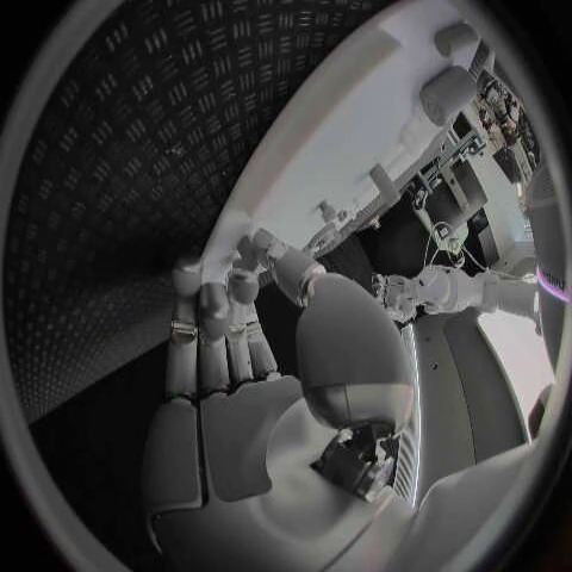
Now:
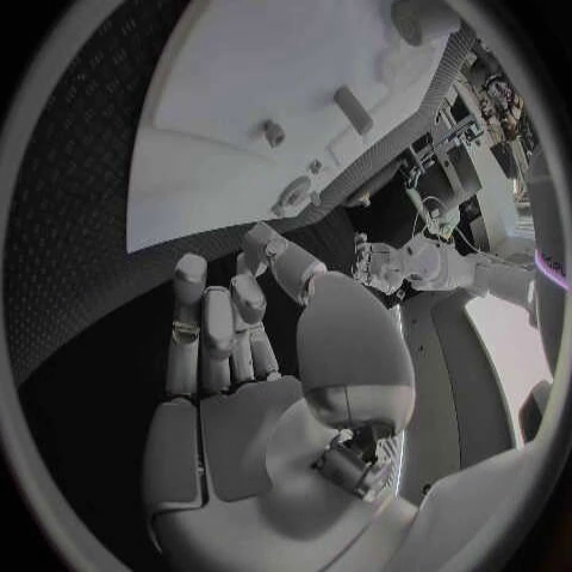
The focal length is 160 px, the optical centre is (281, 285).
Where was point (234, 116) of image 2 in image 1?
[301, 203]
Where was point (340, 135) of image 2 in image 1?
[364, 191]
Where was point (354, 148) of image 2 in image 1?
[373, 193]
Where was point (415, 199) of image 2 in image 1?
[424, 219]
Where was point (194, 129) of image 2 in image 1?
[272, 215]
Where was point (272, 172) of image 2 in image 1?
[308, 226]
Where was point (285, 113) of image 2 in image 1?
[333, 193]
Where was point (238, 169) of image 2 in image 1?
[286, 230]
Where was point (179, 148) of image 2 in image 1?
[251, 222]
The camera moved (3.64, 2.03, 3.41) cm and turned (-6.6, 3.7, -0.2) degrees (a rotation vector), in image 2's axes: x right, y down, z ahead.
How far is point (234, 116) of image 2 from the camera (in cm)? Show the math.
Match in image 1: (301, 203)
Lens distortion: too large to triangulate
Estimated depth ≈ 7.4 cm
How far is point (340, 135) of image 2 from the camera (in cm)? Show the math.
Match in image 1: (364, 191)
Lens distortion: too large to triangulate
Estimated depth ≈ 17.8 cm
